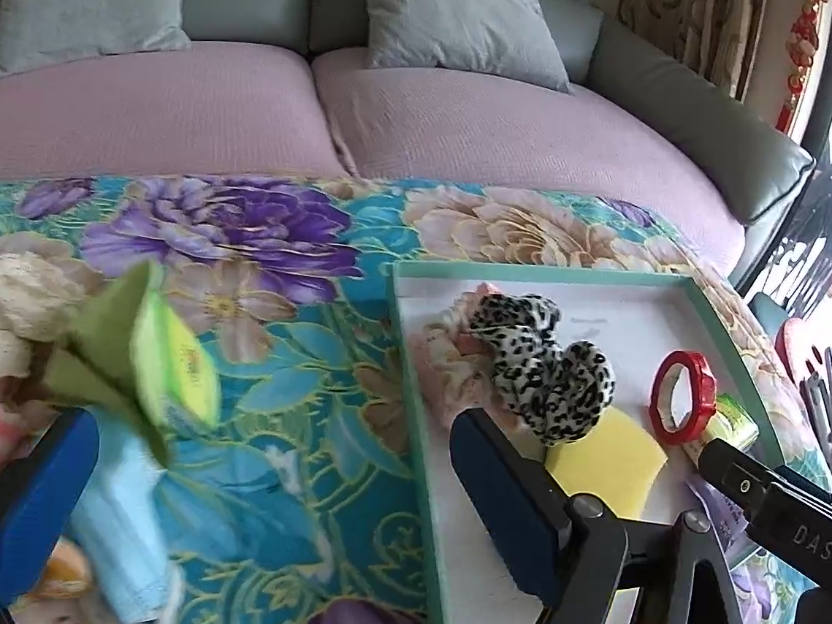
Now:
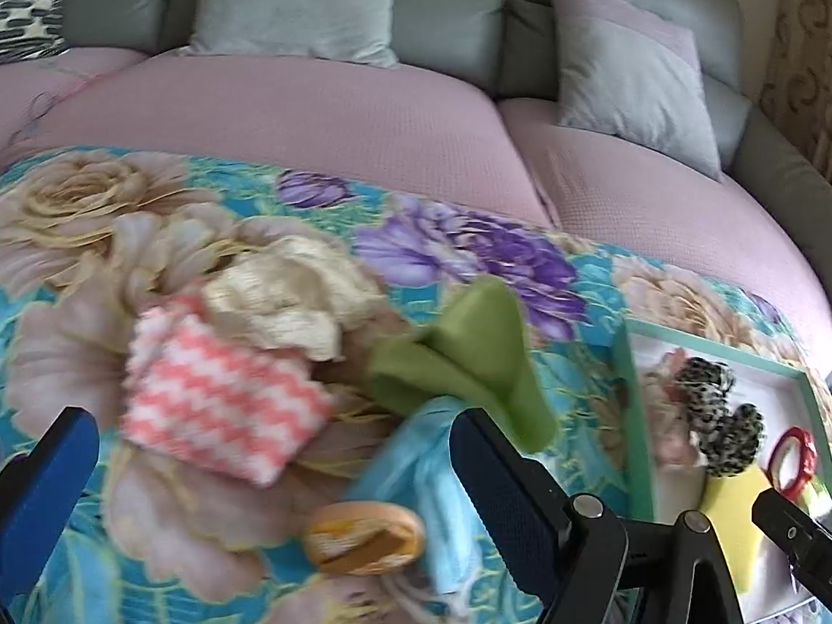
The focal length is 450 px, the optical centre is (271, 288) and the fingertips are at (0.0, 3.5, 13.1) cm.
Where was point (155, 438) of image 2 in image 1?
out of view
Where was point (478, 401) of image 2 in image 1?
[112, 407]
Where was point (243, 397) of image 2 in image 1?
out of view
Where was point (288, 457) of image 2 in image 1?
out of view
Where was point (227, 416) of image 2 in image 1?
out of view
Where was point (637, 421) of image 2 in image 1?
[410, 389]
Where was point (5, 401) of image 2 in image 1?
out of view
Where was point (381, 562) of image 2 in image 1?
[56, 587]
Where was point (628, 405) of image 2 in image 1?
[402, 370]
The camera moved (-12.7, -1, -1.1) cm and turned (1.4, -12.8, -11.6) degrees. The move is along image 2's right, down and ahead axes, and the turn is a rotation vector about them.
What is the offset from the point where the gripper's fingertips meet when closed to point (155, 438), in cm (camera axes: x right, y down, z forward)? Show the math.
In image 1: out of view, so can't triangulate
Depth by eye ~ 21.7 cm
Right of the camera ~ -5.9 cm
Down from the camera ~ 7.7 cm
Offset = (right, down, depth) - fingertips = (-5.9, 7.7, 21.7) - (0.0, 3.5, 13.1) = (-5.9, 4.2, 8.6) cm
Between the fingers? no
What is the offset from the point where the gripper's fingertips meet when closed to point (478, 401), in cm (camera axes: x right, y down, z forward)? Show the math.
In image 1: (112, 407)
Lens distortion: too large to triangulate
Depth by eye ~ 18.3 cm
Right of the camera ~ 9.4 cm
Down from the camera ~ 5.1 cm
Offset = (right, down, depth) - fingertips = (9.4, 5.1, 18.3) - (0.0, 3.5, 13.1) = (9.4, 1.6, 5.2) cm
Between the fingers? no
